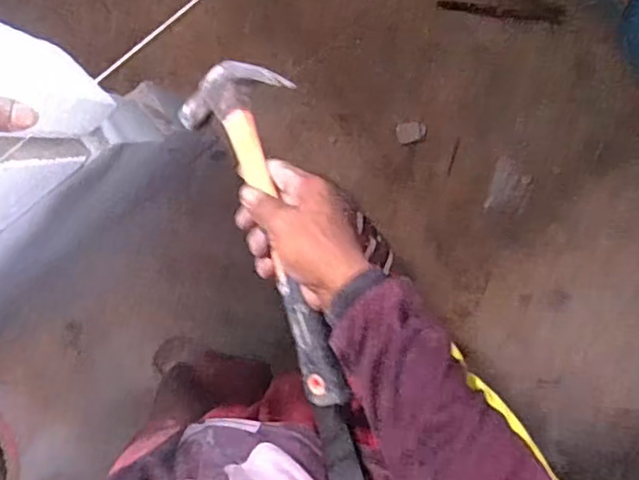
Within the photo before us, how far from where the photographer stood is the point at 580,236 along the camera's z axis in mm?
1208

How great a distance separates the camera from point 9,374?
1289 mm

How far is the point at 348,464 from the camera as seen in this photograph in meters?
0.45

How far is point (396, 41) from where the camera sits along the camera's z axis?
1.15 metres

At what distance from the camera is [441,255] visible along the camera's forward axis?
126.6cm

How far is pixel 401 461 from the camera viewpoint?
39.9cm

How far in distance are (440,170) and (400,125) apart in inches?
4.58

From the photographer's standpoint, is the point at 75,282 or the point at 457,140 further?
the point at 75,282

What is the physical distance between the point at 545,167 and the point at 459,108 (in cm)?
19.8

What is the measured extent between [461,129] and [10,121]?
91.1 cm

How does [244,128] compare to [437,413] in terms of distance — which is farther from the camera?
[244,128]

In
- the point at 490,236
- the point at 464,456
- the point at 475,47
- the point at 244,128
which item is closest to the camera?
the point at 464,456

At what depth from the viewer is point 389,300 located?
42.2 cm

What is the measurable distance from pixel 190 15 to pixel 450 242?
0.67 metres

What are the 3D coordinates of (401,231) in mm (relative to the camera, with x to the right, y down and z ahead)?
(162, -16, 1249)

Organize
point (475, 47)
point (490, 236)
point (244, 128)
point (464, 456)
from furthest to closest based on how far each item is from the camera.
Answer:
point (490, 236), point (475, 47), point (244, 128), point (464, 456)

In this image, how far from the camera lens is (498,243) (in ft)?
4.10

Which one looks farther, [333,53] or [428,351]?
[333,53]

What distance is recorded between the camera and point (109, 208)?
1.27 metres

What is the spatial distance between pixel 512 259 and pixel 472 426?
91.4 centimetres

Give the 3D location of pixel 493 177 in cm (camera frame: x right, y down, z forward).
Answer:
(33.2, -12.0, 120.4)

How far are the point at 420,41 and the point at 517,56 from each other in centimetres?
17.3

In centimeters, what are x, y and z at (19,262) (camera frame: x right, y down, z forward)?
(-59.9, 4.6, 125.7)
